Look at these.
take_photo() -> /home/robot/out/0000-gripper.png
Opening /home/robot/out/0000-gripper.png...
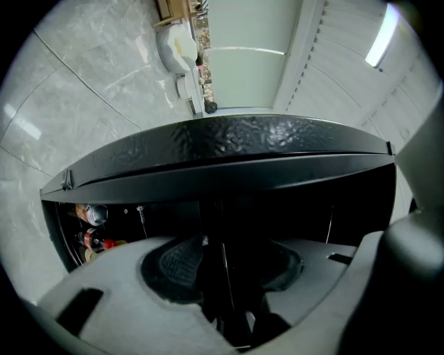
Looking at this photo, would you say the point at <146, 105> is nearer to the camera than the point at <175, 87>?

Yes.

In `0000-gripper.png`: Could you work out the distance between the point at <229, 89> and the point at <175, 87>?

1.54 meters.

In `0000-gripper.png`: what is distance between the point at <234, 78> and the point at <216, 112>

1.08 meters.

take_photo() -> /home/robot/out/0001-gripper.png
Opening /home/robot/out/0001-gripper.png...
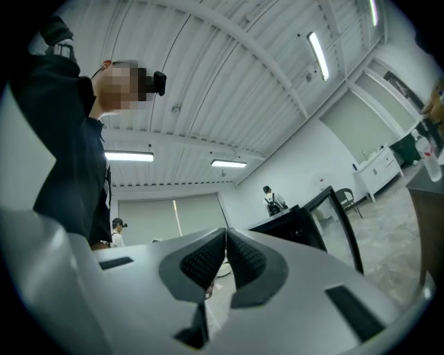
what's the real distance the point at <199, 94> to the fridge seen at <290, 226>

1.81 meters.

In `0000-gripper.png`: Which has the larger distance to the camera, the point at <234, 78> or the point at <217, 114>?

The point at <217, 114>.

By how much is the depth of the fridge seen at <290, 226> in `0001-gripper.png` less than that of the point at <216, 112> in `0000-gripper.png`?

2.47 meters.

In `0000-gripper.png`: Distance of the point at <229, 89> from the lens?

2.31 meters.

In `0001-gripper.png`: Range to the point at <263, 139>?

2.73 meters.

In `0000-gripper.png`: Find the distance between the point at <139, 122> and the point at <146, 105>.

0.24 meters.

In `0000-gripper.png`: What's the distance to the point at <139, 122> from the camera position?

0.70 meters.

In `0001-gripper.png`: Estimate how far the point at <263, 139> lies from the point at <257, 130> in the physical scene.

0.47 meters.

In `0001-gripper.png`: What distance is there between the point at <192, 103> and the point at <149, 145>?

1.09 meters.

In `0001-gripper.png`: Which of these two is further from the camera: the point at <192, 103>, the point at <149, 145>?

The point at <149, 145>.

